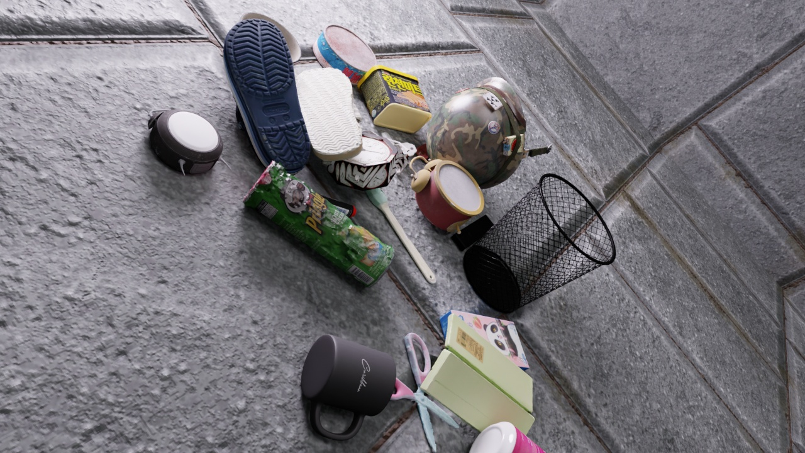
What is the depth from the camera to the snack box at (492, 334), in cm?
93.7
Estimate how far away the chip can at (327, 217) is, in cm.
82.1
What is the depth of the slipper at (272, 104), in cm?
89.0
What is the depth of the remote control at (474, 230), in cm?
113.5
